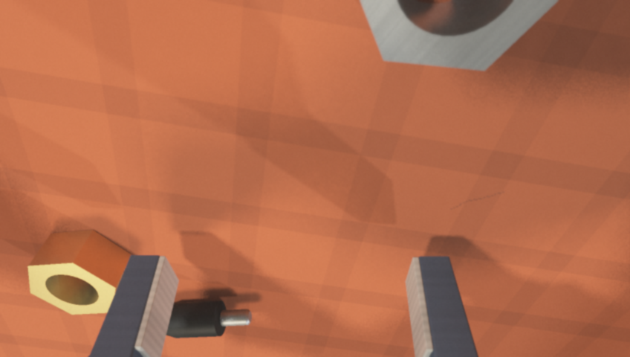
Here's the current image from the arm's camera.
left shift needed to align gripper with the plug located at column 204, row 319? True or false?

True.

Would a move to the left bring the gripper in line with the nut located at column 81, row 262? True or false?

True.

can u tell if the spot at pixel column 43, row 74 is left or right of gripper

Left, judging by the image.

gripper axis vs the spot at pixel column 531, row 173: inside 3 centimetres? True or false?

False.

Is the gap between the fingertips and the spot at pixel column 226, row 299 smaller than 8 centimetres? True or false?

True.

